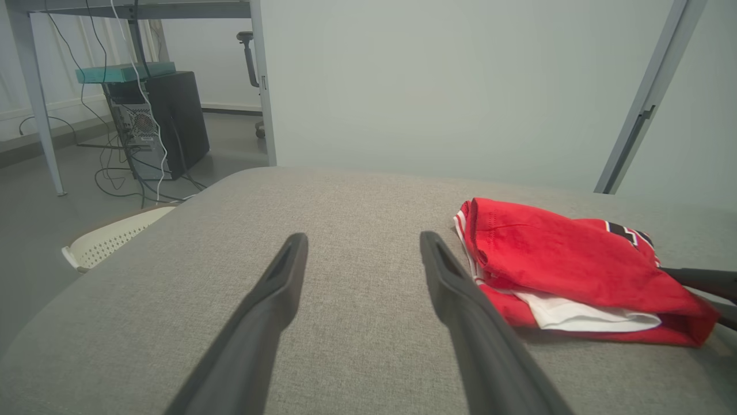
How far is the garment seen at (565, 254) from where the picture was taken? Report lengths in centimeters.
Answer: 26.6cm
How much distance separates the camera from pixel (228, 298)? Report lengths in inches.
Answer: 10.3in
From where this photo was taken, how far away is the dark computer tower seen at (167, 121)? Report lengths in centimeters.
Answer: 131.0cm
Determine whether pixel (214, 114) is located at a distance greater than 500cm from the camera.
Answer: No
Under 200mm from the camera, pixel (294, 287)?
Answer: Yes
